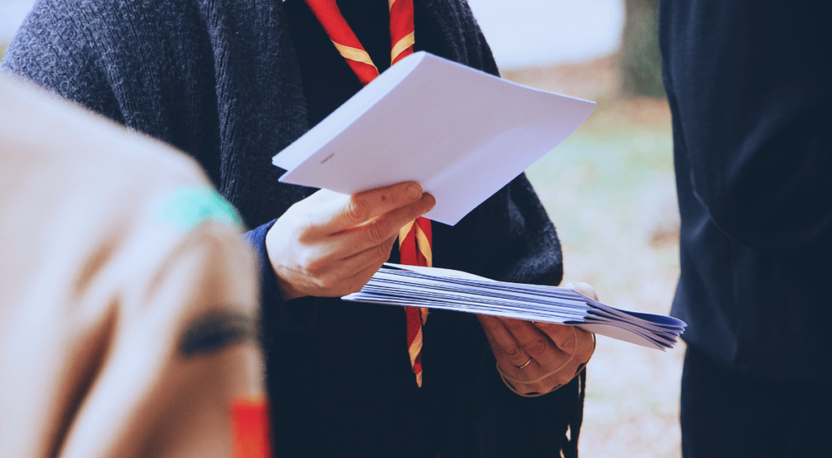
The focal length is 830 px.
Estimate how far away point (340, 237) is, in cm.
50.0
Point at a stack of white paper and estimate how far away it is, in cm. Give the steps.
Location: (515, 304)
Opposite edges: (345, 296), (682, 331)
Size in the image = √((682 − 345)² + (331 − 296)²) = 339 px
Actual size ≈ 23.0 cm
Depth = focal length × actual size / size in the image = 830 × 23.0 / 339 = 56.3 cm
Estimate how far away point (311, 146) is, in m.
0.439
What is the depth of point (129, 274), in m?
0.239
